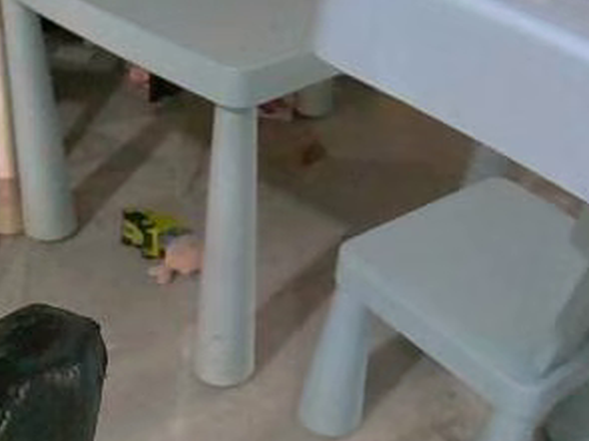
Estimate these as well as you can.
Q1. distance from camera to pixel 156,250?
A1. 125cm.

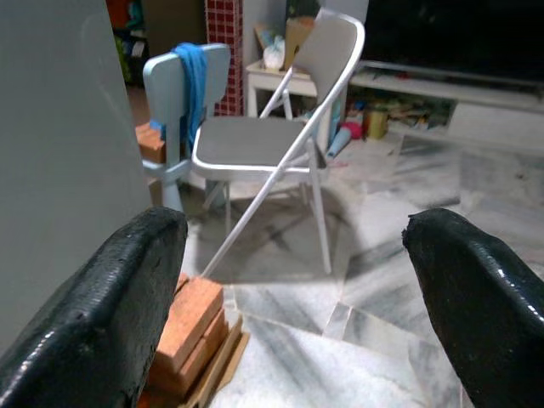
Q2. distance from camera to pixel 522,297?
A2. 6cm.

